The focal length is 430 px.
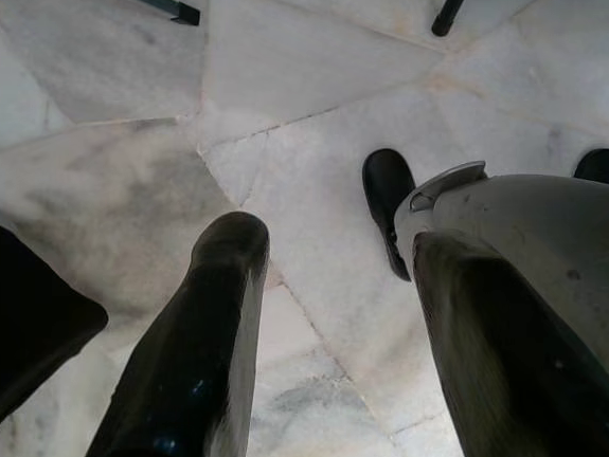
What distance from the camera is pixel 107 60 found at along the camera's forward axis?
61.3 centimetres

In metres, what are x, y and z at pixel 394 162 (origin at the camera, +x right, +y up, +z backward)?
(0.124, 0.091, -0.587)

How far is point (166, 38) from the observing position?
0.600 metres

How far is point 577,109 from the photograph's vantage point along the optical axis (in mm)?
570

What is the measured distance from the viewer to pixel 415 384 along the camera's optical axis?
0.645 metres

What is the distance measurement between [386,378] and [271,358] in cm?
17.5

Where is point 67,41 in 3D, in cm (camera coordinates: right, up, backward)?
(-34.2, 27.0, -61.4)

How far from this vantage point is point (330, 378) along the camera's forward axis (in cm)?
65.5

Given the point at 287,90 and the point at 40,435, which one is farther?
the point at 40,435

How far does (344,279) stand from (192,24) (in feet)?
1.379

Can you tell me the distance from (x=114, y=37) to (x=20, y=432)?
653 millimetres

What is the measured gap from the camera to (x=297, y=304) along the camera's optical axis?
2.109 ft

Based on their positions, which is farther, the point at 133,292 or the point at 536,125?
the point at 133,292

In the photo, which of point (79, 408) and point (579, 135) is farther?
point (79, 408)

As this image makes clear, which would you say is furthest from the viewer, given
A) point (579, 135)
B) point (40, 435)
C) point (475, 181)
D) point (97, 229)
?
point (40, 435)

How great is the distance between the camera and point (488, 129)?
1.916 feet

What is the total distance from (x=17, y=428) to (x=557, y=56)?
100.2 cm

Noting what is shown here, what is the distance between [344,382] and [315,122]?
390 millimetres

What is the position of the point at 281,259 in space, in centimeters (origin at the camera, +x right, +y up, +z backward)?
(-3.4, -4.6, -63.6)

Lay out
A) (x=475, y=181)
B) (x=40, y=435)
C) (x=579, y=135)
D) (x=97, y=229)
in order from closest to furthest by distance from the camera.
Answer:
1. (x=475, y=181)
2. (x=579, y=135)
3. (x=97, y=229)
4. (x=40, y=435)

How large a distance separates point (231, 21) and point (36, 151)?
35.2 cm

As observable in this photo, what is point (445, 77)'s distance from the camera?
1.896 ft

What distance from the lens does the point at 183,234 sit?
2.117 ft
